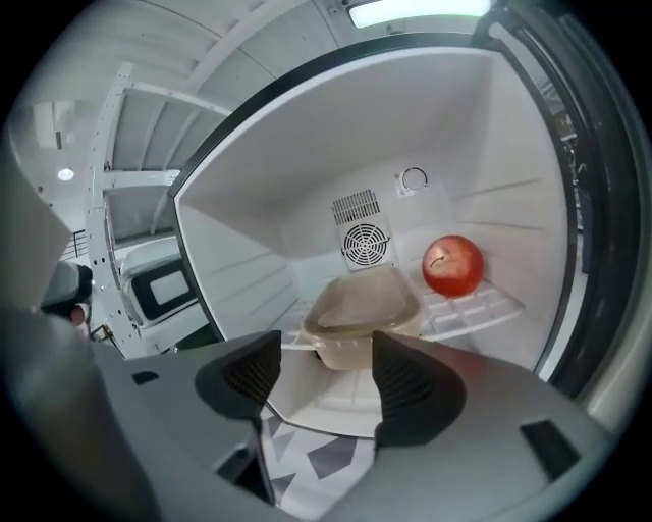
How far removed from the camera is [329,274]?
327 millimetres

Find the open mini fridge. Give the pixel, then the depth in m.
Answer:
(255, 204), 0.266 m

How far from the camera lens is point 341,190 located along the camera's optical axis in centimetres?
28.1

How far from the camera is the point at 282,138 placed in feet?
0.403

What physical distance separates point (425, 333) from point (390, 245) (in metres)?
0.170

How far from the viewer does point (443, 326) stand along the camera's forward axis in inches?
5.35

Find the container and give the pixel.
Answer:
(364, 306)

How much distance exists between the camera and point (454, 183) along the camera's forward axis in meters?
0.184

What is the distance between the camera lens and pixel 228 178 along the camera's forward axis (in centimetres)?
15.4

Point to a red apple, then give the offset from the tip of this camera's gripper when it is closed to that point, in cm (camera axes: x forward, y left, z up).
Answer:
[452, 265], offset (4.1, -15.4, 4.5)

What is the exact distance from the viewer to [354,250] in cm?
29.3

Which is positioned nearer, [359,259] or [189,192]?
[189,192]

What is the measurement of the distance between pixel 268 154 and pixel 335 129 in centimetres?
7.5

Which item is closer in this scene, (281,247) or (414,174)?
(414,174)

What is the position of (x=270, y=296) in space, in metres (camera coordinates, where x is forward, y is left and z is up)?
(0.270, 0.102, -0.070)

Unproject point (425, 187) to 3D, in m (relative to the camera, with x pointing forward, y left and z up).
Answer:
(0.233, -0.178, 0.127)

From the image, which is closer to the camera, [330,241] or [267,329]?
[267,329]

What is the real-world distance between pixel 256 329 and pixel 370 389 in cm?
23.5

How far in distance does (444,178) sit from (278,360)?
1.081ft

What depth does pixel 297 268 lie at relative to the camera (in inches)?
13.63
